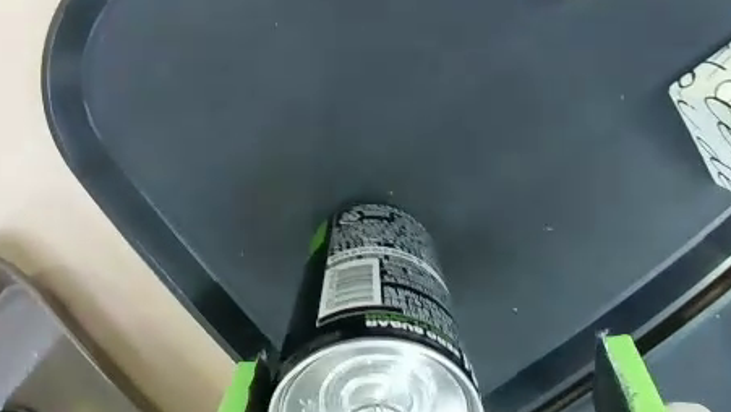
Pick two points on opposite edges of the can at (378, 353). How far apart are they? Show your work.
Physical span ≈ 4.2 cm
Opposite edges: (276, 379), (457, 334)
Apparent span = √((457 − 276)² + (379 − 334)²) = 187 px
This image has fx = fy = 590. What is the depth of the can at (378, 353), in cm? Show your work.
Distance = focal length × physical span / apparent span = 590 × 4.2 / 187 = 13.3 cm
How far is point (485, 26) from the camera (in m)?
0.217
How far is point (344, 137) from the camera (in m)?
0.228
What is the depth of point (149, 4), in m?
0.213
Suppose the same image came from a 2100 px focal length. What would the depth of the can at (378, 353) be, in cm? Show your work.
Distance = focal length × physical span / apparent span = 2100 × 4.2 / 187 = 47.2 cm
